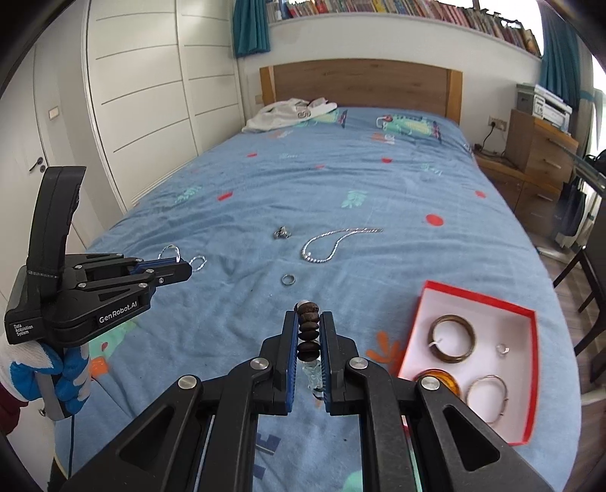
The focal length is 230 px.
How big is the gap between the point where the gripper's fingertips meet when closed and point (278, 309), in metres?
0.21

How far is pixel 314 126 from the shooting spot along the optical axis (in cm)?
120.6

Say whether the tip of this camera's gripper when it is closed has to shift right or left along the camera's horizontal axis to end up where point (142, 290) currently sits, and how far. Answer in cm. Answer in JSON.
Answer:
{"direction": "left", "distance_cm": 11.4}

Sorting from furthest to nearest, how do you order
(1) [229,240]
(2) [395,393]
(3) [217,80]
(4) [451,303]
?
1. (3) [217,80]
2. (1) [229,240]
3. (4) [451,303]
4. (2) [395,393]

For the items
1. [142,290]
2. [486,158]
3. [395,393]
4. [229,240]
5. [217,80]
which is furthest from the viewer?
[217,80]

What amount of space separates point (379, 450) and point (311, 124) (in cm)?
146.3

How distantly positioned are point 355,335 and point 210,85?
1947 mm

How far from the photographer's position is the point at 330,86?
140.3 centimetres

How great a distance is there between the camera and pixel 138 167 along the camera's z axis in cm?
100.7

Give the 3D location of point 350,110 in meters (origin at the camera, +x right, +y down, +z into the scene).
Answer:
(0.269, -0.940, 1.254)

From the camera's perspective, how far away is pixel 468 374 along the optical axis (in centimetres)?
22.6

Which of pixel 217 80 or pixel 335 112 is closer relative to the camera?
pixel 335 112

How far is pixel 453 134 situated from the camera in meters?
1.02

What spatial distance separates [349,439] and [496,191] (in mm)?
931

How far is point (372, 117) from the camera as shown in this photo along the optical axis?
116.8 cm

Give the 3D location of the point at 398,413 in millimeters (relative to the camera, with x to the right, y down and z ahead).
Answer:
(24, 41, 49)

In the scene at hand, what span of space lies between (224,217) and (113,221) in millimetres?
1011

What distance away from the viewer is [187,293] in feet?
1.23

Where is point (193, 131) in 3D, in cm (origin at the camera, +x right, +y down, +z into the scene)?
(-81.7, -89.8, 133.7)

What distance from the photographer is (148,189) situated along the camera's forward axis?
112.2 centimetres

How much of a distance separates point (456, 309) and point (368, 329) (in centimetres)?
14.4

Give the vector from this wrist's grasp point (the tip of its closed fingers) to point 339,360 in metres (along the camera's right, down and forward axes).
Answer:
(0.010, -0.001, -0.054)

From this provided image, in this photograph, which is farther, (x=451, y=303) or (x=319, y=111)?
(x=319, y=111)

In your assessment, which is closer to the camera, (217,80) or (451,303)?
(451,303)

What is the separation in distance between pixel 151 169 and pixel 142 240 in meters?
0.91

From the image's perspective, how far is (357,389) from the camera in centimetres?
6.6

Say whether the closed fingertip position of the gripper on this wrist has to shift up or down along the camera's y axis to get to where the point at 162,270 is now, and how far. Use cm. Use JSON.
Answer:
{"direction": "up", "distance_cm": 2.7}
